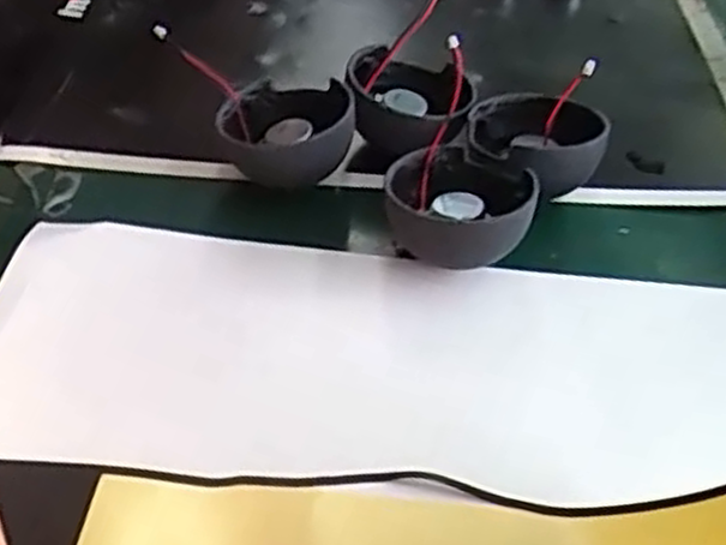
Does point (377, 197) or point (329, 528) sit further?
point (377, 197)

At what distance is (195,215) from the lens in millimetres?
408

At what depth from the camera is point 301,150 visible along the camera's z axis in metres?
0.40

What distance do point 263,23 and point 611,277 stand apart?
0.907 feet

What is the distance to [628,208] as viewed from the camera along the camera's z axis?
17.32 inches

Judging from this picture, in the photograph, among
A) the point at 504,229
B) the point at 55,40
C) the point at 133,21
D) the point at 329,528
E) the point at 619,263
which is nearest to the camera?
the point at 329,528

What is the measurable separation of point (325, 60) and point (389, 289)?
194 millimetres

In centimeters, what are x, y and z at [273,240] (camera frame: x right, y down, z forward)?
(-3.8, -1.4, 39.5)

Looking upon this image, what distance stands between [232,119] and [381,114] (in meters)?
0.07

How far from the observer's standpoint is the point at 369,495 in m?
0.31

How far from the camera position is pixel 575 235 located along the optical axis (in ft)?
1.38

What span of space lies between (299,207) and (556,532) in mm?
190

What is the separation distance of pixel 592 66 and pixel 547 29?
0.25 metres

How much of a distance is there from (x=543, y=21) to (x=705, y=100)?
0.14m

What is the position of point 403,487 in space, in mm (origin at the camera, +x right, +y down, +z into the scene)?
(14, 71, 309)

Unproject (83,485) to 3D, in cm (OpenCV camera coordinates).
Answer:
(-9.2, 7.0, 30.5)

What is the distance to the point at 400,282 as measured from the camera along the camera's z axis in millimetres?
386

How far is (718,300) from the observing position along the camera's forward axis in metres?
0.39

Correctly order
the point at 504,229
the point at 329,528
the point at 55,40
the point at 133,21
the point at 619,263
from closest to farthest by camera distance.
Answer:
the point at 329,528 → the point at 504,229 → the point at 619,263 → the point at 133,21 → the point at 55,40

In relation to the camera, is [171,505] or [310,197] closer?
[171,505]

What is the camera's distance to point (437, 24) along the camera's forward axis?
23.40 inches

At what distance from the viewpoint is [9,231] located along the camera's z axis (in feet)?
1.29

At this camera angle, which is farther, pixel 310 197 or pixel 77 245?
pixel 310 197
